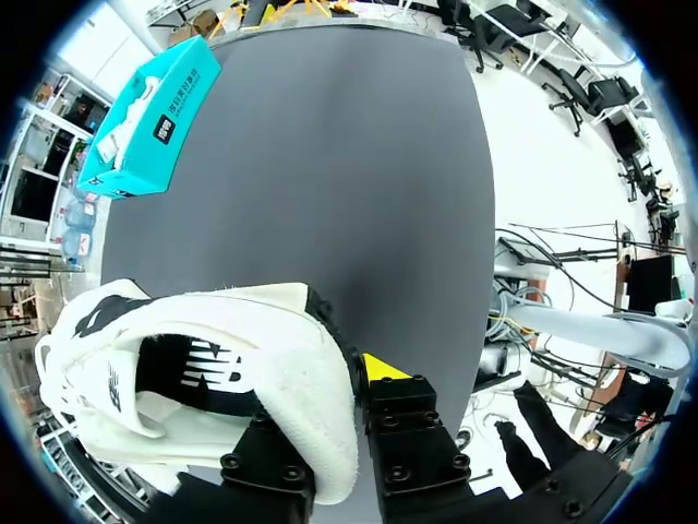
Q: From this vantage point, how far off is the spot at x=447, y=94? No need to be exact.
A: Somewhere near 38 centimetres.
Q: Along the viewing direction, how far away is the spot at x=370, y=83? No need to be exact.
A: Approximately 38 centimetres.
Q: Checking: how far is the spot at x=175, y=165 from my camera right now? No need to be exact.
A: 38 centimetres or so.
Q: Can you tell how far the spot at x=333, y=96 is from the camera? No need to be exact.
A: It's roughly 38 centimetres from the lens.
